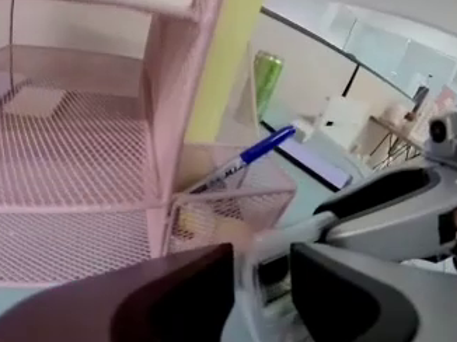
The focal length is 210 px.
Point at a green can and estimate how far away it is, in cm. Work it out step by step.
Pixel: (268, 65)
Endpoints: (268, 52), (268, 104)
Size in pixels = 104 − 52 = 52 px
True size ≈ 10.0 cm
Distance = focal length × true size / size in pixels = 210 × 10.0 / 52 = 40.4 cm
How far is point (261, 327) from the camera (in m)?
0.10
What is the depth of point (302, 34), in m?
0.68
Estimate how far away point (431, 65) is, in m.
3.73
